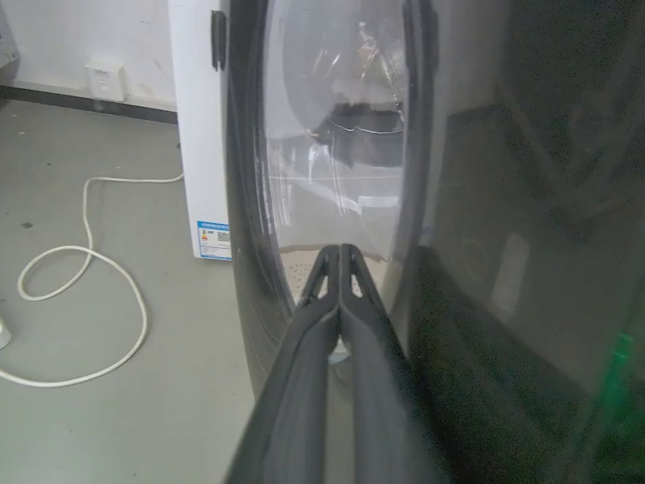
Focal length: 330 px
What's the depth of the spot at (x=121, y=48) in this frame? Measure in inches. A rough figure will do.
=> 36
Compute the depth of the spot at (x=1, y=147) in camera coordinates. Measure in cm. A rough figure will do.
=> 87
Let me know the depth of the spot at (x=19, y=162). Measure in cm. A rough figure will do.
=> 85
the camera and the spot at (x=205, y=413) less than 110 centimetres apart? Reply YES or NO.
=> YES
